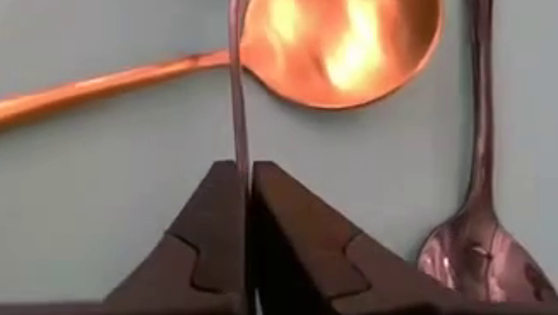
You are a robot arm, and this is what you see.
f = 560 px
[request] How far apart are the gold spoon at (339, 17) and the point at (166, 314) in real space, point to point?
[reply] 0.125 m
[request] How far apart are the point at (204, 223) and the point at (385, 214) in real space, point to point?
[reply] 0.090 m
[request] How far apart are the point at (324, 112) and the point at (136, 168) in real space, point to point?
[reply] 0.056 m
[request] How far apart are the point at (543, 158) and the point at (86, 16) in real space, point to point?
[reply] 0.139 m
